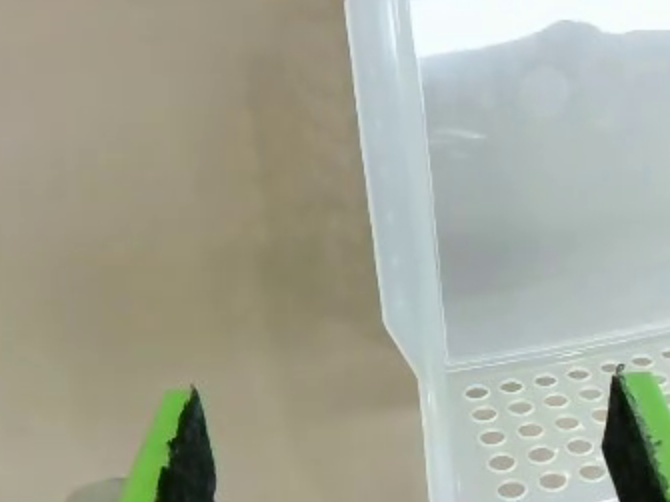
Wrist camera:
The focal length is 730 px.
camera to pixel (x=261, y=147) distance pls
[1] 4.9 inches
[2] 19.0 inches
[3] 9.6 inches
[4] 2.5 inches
[3] 9.6 inches
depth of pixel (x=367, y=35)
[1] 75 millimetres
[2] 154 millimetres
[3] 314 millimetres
[2] 154 millimetres
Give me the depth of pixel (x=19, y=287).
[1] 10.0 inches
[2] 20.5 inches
[1] 10.0 inches
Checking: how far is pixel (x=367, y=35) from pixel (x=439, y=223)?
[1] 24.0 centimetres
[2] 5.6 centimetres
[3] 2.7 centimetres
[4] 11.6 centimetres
[4] 11.6 centimetres
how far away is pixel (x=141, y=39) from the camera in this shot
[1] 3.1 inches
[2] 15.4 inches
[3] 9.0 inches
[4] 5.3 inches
[3] 9.0 inches
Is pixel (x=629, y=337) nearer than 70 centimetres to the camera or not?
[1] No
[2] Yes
[2] Yes
